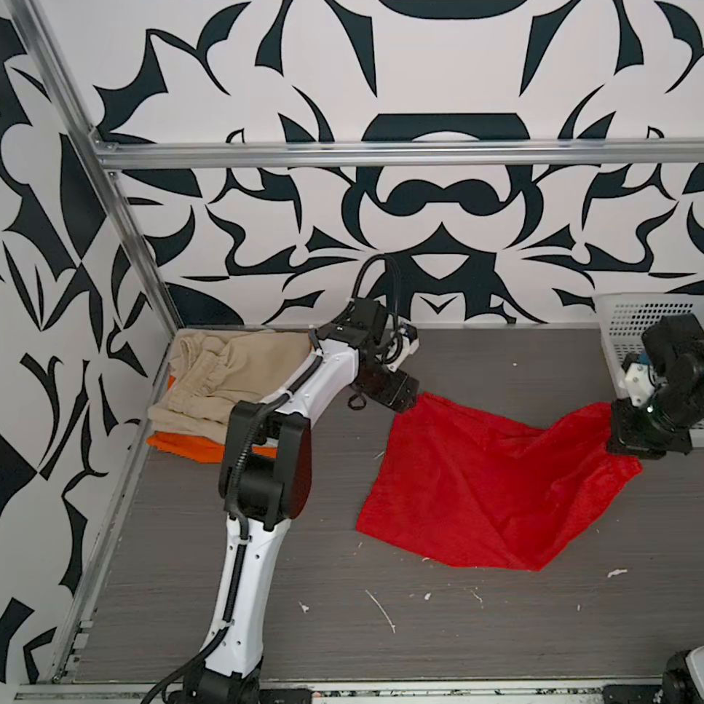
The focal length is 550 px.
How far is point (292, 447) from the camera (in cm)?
66.2
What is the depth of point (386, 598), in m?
0.86
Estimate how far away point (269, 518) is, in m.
0.64
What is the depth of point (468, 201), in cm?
105.9
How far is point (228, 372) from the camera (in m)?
1.07
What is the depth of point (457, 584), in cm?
87.6
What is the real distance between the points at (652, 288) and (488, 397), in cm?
46.7
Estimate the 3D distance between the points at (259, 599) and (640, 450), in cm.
50.4
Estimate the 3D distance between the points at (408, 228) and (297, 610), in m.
0.73
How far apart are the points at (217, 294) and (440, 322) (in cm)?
50.1
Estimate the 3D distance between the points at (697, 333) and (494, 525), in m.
0.45
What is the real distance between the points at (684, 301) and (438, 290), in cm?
52.5
